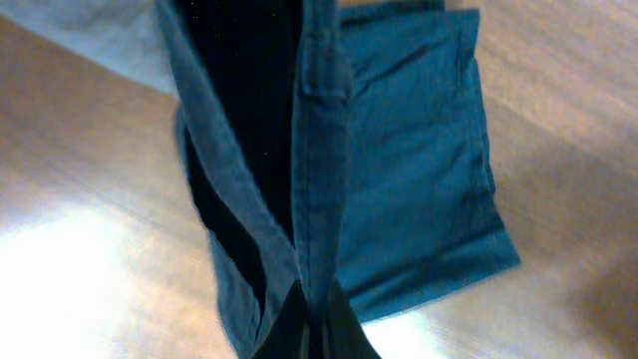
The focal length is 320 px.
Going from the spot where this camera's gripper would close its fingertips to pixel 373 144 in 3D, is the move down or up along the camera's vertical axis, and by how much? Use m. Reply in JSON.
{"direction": "up", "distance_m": 0.070}

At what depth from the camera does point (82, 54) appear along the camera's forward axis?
0.291 metres

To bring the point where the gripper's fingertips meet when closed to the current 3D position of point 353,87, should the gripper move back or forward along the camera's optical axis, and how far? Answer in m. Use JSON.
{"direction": "forward", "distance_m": 0.215}

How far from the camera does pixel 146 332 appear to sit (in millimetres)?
343

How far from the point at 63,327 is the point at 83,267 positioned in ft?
0.232

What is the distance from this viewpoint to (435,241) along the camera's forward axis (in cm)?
33.7

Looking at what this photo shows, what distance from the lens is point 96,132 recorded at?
0.315 m

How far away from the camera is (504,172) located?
1.101 ft

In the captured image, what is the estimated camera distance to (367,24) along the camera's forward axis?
305 mm

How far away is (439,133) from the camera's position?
1.067ft

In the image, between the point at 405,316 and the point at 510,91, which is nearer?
the point at 510,91

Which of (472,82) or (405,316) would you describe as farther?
(405,316)

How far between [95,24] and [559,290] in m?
0.538

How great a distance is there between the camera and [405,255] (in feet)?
1.106

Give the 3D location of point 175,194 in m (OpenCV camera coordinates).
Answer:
(-0.145, 0.015, 0.326)

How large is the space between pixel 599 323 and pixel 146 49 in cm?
55.5

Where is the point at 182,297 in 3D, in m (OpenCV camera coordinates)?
(-0.144, 0.124, 0.340)

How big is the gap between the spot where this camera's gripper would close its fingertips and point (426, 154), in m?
0.263

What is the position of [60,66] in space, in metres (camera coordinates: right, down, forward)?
(-0.247, -0.109, 0.305)

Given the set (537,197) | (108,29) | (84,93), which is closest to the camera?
(108,29)

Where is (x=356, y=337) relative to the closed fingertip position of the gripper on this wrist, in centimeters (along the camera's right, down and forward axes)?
(0.8, -0.4, -3.4)

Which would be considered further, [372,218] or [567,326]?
[567,326]

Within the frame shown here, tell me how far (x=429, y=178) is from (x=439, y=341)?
18.5 centimetres

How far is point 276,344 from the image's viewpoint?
59 mm

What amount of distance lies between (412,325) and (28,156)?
43.1 centimetres

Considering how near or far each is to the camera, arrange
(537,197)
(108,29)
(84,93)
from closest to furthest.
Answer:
1. (108,29)
2. (84,93)
3. (537,197)

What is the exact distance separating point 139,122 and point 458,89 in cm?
31.6
